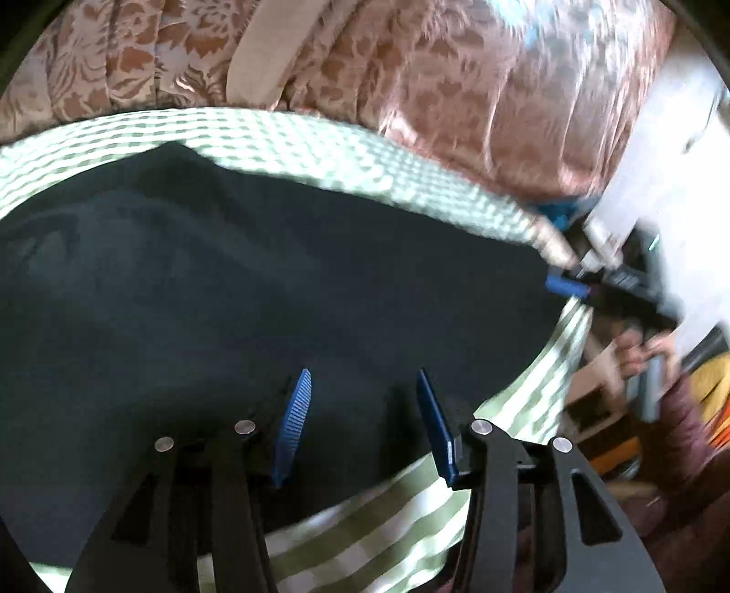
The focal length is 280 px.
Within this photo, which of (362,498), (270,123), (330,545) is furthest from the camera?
(270,123)

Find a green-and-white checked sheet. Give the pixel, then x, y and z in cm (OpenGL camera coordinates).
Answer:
(284, 136), at (-11.1, 23.1, -32.4)

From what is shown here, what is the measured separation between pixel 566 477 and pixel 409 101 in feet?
1.968

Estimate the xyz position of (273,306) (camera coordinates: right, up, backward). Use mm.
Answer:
(-53, -1, -156)

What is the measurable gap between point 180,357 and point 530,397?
0.895 feet

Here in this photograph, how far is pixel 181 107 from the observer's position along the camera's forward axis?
0.283m

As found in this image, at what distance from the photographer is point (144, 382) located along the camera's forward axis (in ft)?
0.311

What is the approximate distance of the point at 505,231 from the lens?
1.710ft

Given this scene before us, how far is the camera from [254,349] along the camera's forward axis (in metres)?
0.136

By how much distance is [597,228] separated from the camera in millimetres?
801

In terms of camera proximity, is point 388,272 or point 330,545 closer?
point 330,545

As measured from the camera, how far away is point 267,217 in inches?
7.54

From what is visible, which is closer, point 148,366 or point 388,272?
point 148,366

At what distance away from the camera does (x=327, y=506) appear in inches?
4.04

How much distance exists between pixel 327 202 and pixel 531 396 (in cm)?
26.1

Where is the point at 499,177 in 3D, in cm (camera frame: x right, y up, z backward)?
(34.0, 32.5, -60.3)

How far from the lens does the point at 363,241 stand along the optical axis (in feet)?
0.759

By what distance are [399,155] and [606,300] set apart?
1.417ft
